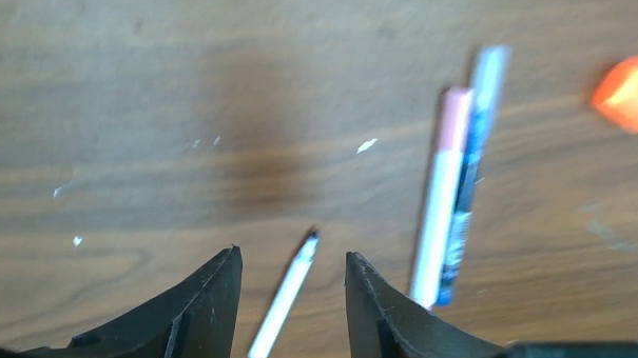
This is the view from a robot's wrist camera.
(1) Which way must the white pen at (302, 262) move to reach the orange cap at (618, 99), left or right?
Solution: right
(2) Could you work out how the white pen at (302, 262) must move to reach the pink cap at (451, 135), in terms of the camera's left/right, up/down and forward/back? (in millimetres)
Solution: 74 mm to the right, then 65 mm up, then 14 mm back
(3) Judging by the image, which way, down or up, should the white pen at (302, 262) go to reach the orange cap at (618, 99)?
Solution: up
